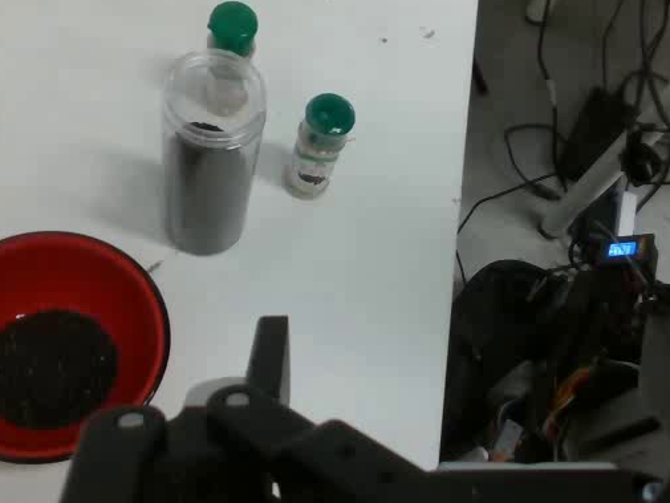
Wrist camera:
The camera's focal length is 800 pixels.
Give the depth of the surface at column 396, row 353 relative to the camera. Give it in cm. Leave out the unit.
Answer: 62.7
Let me check the distance from the surface at column 491, row 413 to the surface at column 396, row 353. Give it in cm. Leave out the unit.
Answer: 45.3
The surface at column 491, row 413 and the surface at column 224, row 268: which is further from the camera?
Answer: surface at column 491, row 413
